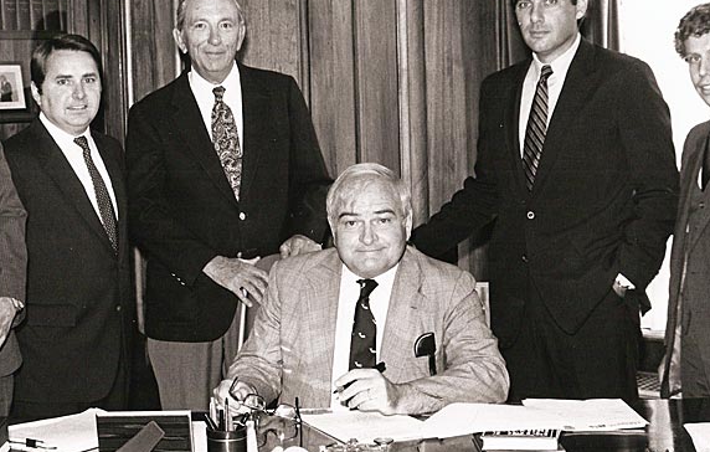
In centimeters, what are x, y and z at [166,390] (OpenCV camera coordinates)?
(-64, 56, 392)

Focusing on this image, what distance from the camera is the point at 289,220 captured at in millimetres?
3951

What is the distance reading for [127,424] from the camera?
8.23ft

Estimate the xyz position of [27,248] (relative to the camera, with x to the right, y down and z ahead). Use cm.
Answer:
(-102, 7, 355)

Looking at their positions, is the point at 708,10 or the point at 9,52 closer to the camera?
the point at 708,10

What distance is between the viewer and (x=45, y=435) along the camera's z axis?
248 cm

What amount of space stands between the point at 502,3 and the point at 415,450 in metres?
3.27

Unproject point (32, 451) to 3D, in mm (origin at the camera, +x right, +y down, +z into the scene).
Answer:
(-679, 475, 2414)

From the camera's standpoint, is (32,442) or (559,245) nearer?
(32,442)

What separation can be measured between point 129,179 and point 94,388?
70 cm

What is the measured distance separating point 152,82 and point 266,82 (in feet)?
2.91

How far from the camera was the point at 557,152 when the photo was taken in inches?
145

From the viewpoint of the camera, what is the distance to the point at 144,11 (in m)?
4.62

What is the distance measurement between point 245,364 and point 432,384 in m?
0.50

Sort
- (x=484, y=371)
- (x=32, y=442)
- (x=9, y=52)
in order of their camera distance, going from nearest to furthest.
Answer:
(x=32, y=442)
(x=484, y=371)
(x=9, y=52)

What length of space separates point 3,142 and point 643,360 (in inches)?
130

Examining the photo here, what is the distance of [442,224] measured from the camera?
13.5ft

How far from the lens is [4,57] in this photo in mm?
4458

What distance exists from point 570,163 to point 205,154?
1199 millimetres

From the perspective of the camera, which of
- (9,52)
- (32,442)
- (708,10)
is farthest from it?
(9,52)

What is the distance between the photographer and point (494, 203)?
406 cm

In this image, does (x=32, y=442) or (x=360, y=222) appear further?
(x=360, y=222)

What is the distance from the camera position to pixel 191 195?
3.83m
